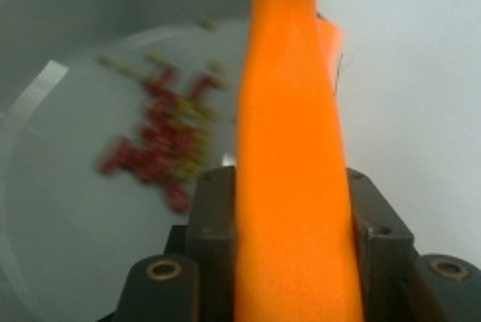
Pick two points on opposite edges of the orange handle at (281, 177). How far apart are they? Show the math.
Physical span ≈ 2.2 cm
Endpoints: (237, 177), (345, 177)
Apparent span = 345 - 237 = 108 px
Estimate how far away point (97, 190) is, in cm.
16.9
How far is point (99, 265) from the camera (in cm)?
15.5
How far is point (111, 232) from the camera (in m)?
0.160
